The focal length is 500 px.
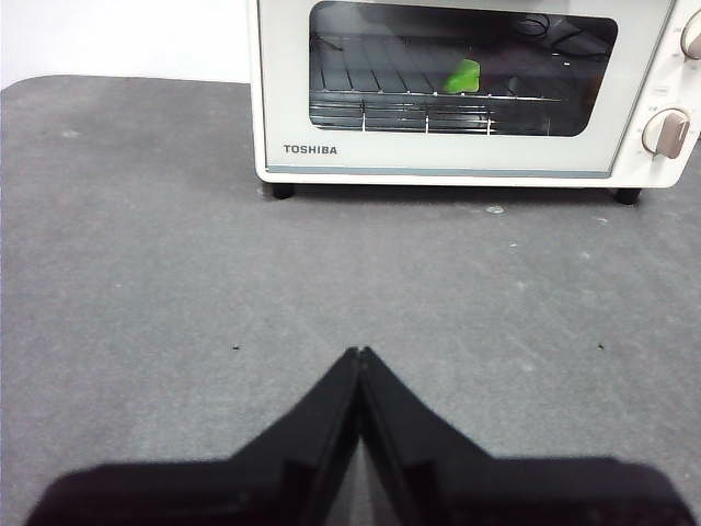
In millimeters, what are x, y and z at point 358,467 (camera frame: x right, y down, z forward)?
(0, 95, 231)

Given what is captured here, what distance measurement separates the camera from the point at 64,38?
665mm

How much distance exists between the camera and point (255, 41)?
336 millimetres

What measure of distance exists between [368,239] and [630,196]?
0.253 meters

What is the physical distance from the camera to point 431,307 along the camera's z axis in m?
0.325

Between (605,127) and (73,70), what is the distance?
674mm

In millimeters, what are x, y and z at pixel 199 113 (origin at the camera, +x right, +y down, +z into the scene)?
(-190, -180, 597)

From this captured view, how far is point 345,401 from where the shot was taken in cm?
9.9

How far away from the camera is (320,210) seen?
420mm

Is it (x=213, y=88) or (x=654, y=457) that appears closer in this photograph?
(x=654, y=457)

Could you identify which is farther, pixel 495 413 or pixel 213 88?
pixel 213 88

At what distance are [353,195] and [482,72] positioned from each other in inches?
5.75

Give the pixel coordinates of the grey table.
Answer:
(165, 274)

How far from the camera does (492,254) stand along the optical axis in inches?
14.93

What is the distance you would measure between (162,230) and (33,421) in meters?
0.174

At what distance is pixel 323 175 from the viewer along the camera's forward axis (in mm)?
401

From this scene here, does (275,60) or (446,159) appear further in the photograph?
(446,159)

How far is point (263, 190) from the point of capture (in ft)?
1.455
